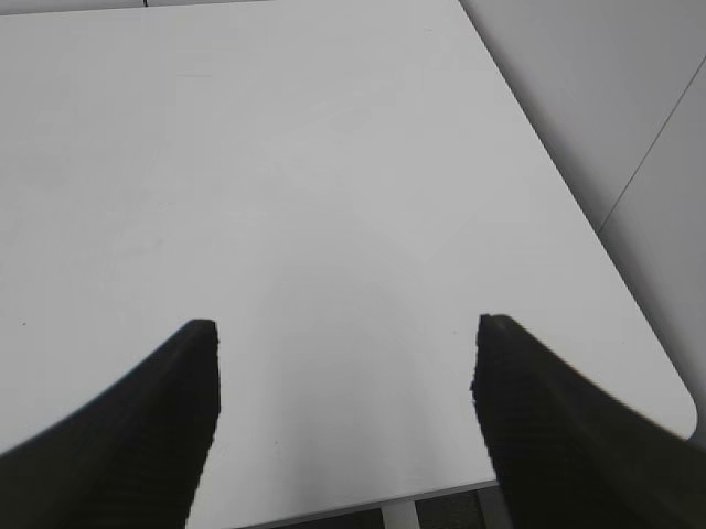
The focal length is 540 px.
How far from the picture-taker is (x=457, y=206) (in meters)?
0.468

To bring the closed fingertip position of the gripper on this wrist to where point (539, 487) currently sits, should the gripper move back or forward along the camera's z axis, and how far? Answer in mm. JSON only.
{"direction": "back", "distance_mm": 32}

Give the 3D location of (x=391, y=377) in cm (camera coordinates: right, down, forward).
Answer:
(2.4, 9.1, 37.1)

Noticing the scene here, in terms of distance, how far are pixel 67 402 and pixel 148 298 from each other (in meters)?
0.086

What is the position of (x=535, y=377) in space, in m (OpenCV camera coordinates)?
(0.030, 0.022, 0.091)

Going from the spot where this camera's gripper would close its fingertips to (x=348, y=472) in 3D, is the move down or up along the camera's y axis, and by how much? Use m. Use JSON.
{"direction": "down", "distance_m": 0.114}

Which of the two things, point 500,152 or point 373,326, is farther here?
point 500,152

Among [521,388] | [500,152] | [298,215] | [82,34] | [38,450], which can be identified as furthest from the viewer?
[82,34]

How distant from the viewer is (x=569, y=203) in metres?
0.476

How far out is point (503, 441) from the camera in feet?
0.344

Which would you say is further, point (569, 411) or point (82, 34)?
point (82, 34)

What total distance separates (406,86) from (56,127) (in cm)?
34.1

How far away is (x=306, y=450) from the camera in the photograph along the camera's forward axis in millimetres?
339

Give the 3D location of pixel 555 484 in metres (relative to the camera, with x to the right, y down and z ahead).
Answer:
(0.030, 0.036, 0.082)

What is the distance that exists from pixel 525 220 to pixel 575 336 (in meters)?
0.110

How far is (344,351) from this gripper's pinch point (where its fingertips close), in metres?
0.265

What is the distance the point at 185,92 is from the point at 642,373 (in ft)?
1.551

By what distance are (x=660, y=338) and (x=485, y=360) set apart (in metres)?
0.375

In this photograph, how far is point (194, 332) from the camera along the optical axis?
108mm

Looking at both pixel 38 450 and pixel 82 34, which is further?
pixel 82 34

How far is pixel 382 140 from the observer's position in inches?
20.27

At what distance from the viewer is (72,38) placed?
1.944ft

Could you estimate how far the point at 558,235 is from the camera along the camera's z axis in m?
0.454

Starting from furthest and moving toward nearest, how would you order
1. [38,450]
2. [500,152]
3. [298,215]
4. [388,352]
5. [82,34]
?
1. [82,34]
2. [500,152]
3. [298,215]
4. [388,352]
5. [38,450]

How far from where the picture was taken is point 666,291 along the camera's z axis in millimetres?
416

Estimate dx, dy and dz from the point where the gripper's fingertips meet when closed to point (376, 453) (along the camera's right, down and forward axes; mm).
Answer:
(14, 105, 219)

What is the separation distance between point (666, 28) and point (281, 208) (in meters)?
0.316
